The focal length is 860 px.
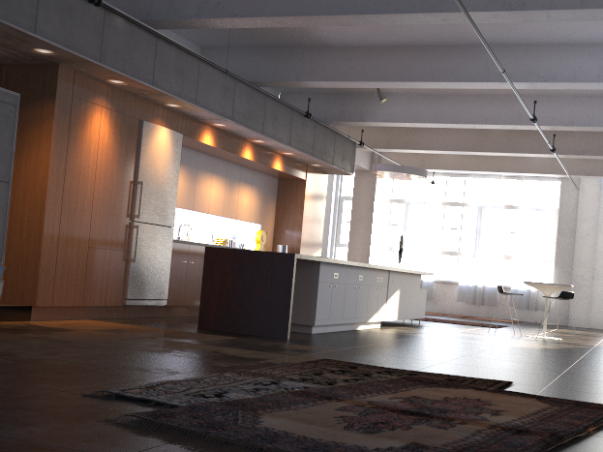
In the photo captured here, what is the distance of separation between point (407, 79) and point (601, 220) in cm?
1162

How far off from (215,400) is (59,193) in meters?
5.24

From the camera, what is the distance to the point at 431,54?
11612 mm

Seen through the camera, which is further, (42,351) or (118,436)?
(42,351)

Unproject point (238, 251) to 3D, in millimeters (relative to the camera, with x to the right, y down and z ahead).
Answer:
(-720, 291, 9867)

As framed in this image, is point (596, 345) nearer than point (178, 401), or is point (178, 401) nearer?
point (178, 401)

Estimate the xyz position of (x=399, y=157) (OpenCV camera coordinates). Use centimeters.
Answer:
(236, -166, 2069)

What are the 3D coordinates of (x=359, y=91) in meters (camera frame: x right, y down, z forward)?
(1.01, -2.33, 14.91)

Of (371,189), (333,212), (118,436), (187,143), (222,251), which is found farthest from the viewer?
(333,212)

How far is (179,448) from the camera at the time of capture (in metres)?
3.47

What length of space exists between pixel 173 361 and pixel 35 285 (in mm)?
3151

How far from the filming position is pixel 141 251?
10.7 meters

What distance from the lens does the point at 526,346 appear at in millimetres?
11751

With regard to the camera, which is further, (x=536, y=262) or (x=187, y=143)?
(x=536, y=262)

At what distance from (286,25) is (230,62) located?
129 inches

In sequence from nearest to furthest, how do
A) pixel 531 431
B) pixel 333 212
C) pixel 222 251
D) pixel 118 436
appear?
pixel 118 436 < pixel 531 431 < pixel 222 251 < pixel 333 212

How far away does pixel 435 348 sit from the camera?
997 cm

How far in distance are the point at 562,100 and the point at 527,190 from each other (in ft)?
28.4

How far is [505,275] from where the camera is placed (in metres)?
22.3

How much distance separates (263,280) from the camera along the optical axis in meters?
9.71

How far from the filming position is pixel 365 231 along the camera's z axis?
20.8 meters

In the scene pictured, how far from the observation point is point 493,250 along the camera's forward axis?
73.1 ft

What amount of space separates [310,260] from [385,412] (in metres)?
6.13
